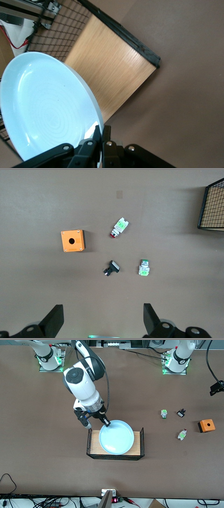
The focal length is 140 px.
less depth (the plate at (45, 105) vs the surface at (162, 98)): plate at (45, 105)
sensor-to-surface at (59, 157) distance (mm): 100
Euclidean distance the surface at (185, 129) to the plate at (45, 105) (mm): 377
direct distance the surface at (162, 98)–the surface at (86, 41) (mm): 269
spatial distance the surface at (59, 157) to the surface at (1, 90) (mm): 174
